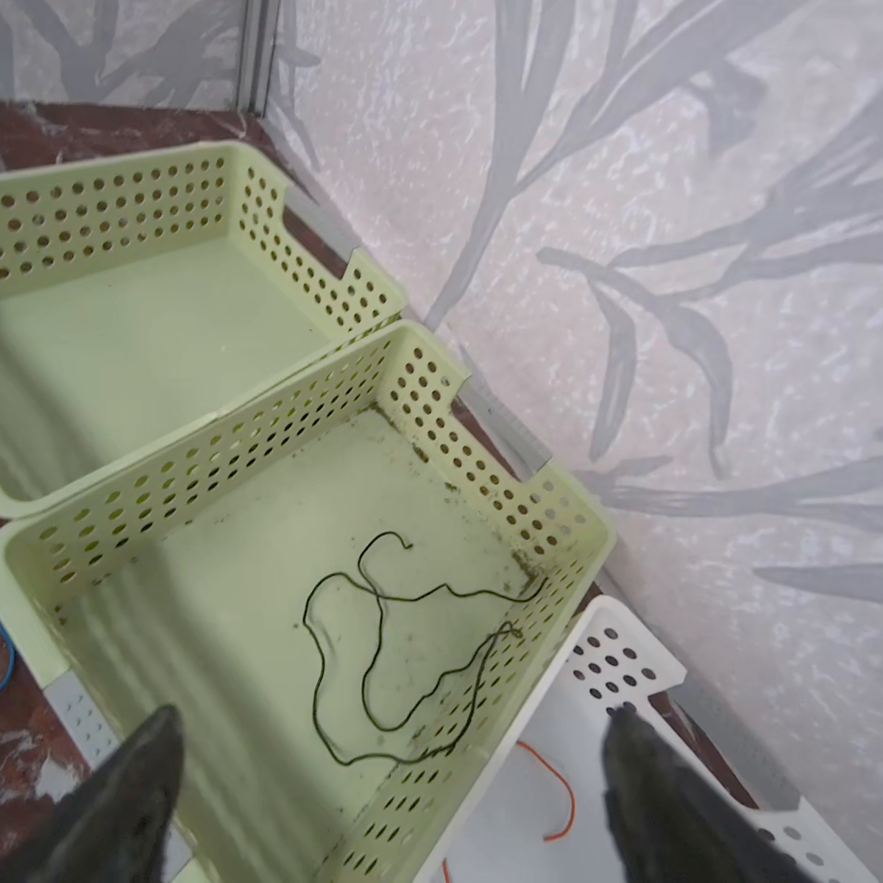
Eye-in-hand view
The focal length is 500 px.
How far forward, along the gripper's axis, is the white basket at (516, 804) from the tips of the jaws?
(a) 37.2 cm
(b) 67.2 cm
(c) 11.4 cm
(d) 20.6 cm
c
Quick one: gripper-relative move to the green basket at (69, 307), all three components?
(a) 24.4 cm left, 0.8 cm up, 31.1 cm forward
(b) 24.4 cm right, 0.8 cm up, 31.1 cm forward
a
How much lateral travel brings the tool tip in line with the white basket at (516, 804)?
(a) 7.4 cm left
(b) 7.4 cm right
b
